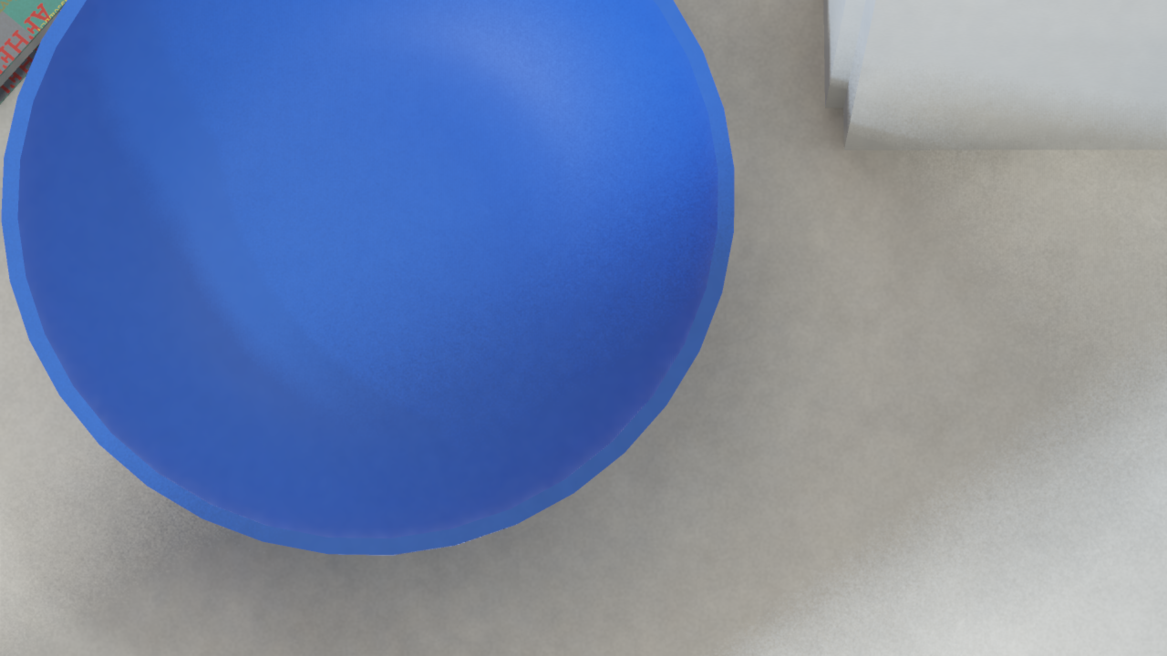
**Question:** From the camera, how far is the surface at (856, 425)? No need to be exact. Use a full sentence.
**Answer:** Seen from the camera, the surface at (856, 425) lies at a depth of 954 mm.

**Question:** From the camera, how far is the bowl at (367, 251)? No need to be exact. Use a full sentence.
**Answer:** Seen from the camera, the bowl at (367, 251) lies at a depth of 957 mm.

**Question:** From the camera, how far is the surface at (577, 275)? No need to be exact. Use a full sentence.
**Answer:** Seen from the camera, the surface at (577, 275) lies at a depth of 954 mm.

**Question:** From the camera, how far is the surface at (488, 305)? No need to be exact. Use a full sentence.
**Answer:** Seen from the camera, the surface at (488, 305) lies at a depth of 954 mm.

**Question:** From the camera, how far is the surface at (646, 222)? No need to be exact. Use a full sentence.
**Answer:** Seen from the camera, the surface at (646, 222) lies at a depth of 947 mm.

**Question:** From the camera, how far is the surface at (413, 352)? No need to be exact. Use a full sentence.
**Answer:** Seen from the camera, the surface at (413, 352) lies at a depth of 952 mm.

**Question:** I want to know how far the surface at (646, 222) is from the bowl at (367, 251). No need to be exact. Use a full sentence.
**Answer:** Going straight from the surface at (646, 222) to the bowl at (367, 251) covers 53 mm.

